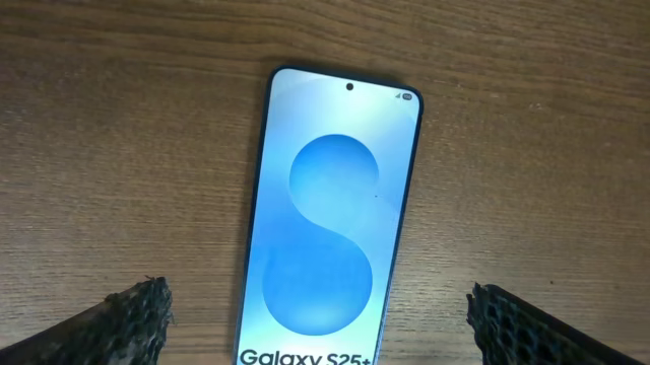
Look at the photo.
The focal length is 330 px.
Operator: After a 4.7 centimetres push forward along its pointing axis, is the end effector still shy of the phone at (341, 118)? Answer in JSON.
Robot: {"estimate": true}
